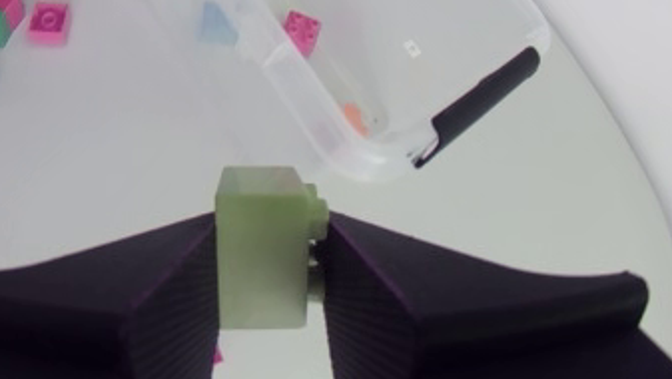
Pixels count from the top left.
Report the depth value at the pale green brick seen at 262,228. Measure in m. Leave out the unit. 0.09
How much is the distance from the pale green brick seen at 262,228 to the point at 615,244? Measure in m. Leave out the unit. 0.55
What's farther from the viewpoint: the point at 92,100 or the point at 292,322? point at 92,100
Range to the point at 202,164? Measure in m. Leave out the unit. 0.34
